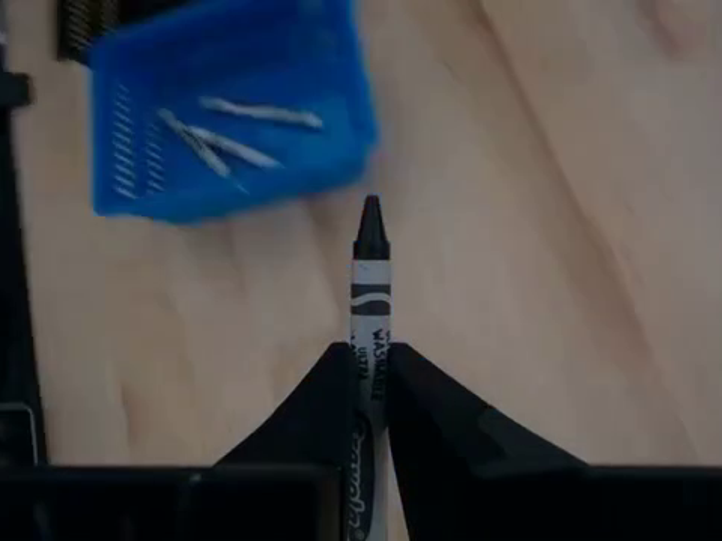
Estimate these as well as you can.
depth order the point at (700, 411) vs the point at (197, 111) - farther: point at (197, 111)
estimated depth of the point at (506, 418) (m): 0.070
distance from camera to the point at (473, 302) (m): 0.257
sensor-to-point at (470, 164) distance (m): 0.275
depth of the point at (139, 316) (m): 0.290
the point at (140, 59) distance to camera (m): 0.285
d(the point at (470, 164), the point at (473, 302)) (m): 0.077
